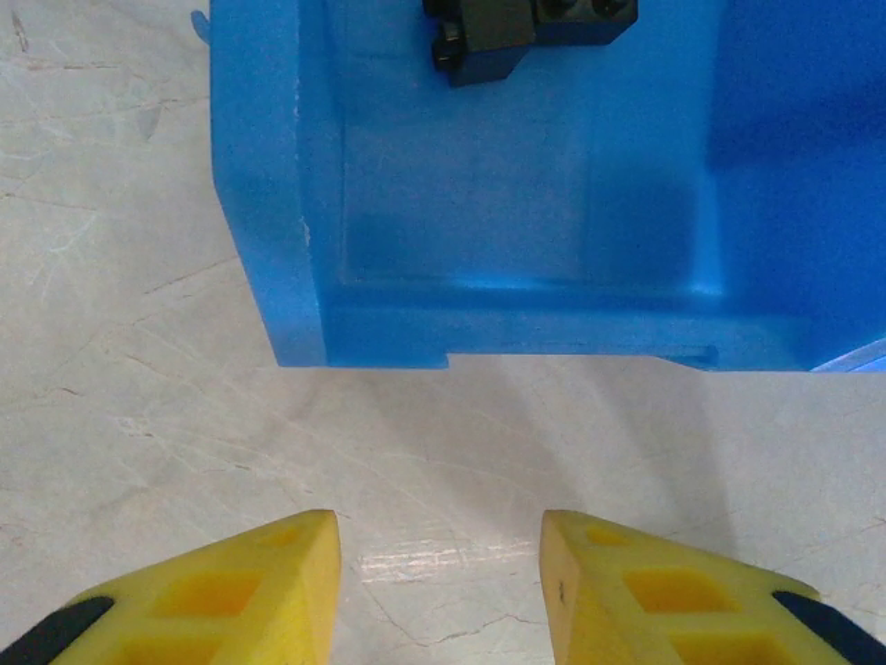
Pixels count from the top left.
The left/right displacement of the blue tray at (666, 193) relative to the tool tip is 8.1 centimeters to the right.
The axial distance from the jaws to the blue tray is 12.4 centimeters.
